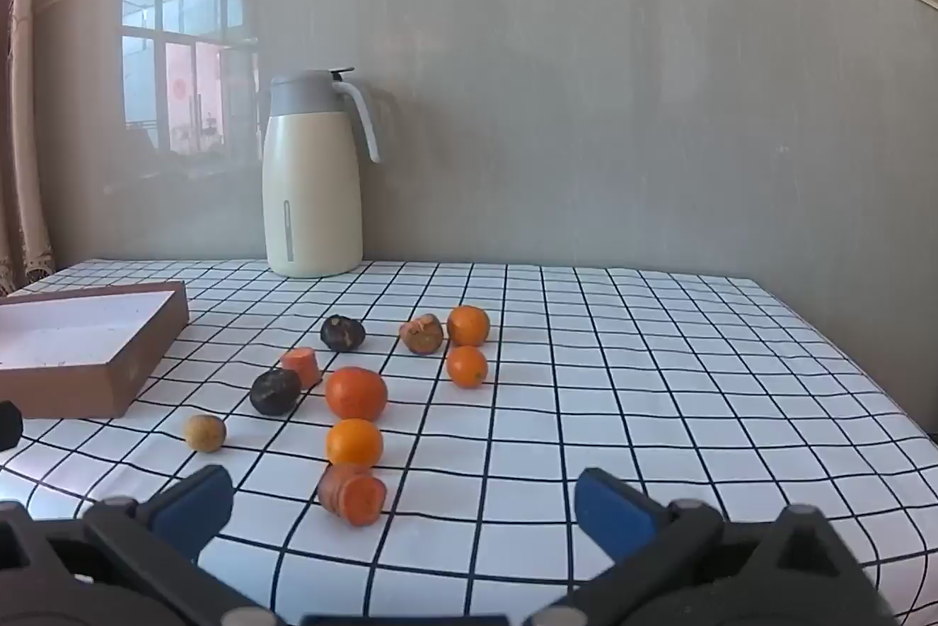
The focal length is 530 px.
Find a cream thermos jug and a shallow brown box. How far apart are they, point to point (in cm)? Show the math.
Cream thermos jug: at (313, 183), depth ≈ 63.4 cm
Shallow brown box: at (30, 392), depth ≈ 34.4 cm
Gap in the image plane ≈ 30.4 cm
Depth gap = 63.4 − 34.4 = 29.0 cm
Distance = √(gap in the image plane² + depth gap²) = √(30.4² + 29.0²) = 42.0 cm
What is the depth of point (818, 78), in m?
0.527
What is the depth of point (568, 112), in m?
0.641
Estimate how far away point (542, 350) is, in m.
0.463
